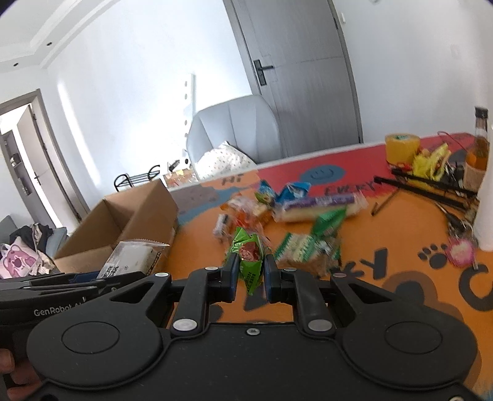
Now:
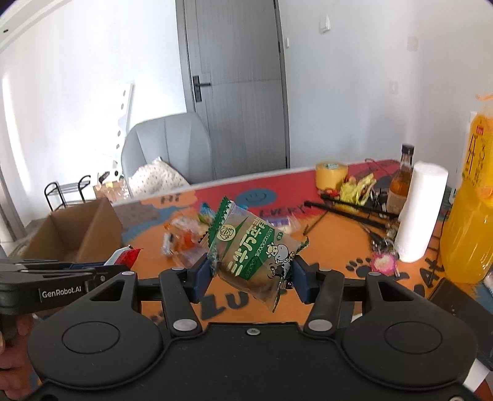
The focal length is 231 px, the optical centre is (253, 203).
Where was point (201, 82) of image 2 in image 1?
[263, 65]
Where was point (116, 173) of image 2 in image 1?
[186, 161]
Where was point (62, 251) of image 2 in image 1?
[116, 236]
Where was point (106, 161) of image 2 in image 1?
[175, 150]
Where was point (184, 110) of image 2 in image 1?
[248, 93]
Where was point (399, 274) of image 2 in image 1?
[477, 266]
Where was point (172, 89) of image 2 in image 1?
[234, 75]
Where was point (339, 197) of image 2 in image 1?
[412, 172]
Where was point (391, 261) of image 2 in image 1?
[470, 249]
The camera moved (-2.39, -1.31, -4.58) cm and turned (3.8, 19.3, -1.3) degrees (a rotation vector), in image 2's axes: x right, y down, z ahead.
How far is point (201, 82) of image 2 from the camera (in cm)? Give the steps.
Match in image 1: (263, 65)
Lens distortion: too large to triangulate
Estimated depth ≈ 172.5 cm
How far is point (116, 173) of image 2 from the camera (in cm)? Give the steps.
Match in image 1: (186, 161)
Lens distortion: too large to triangulate
Estimated depth ≈ 177.5 cm
